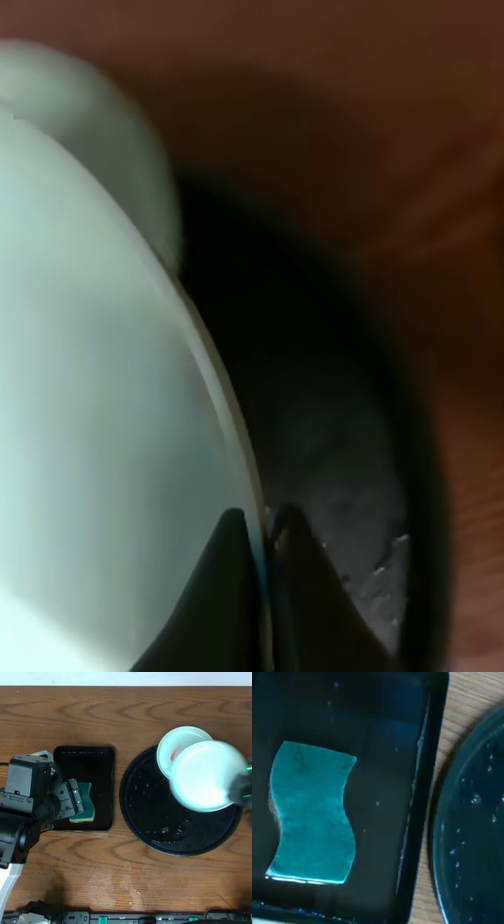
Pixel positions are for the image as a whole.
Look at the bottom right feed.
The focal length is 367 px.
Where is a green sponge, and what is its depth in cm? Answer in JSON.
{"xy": [312, 811], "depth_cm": 31.4}
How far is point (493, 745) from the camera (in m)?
0.387
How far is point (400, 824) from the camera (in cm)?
35.7
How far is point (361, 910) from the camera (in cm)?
34.1
